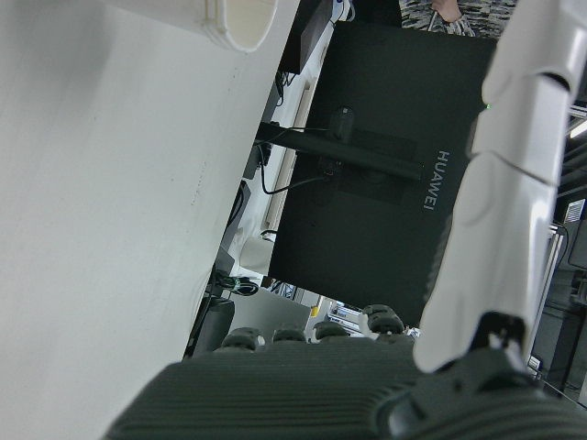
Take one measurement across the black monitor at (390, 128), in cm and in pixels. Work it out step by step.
Actual span ~ 52.5 cm
Opposite edges: (340, 300), (419, 31)
Apparent span = sqrt((419 - 340)**2 + (300 - 31)**2) = 280 px
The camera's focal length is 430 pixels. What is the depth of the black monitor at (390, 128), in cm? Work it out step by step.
Distance = focal length * actual span / apparent span = 430 * 52.5 / 280 = 80.6 cm
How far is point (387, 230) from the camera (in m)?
0.786
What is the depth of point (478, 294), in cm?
9.1
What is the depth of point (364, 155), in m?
0.719
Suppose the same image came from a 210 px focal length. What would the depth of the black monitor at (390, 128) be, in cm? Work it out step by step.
Distance = focal length * actual span / apparent span = 210 * 52.5 / 280 = 39.4 cm
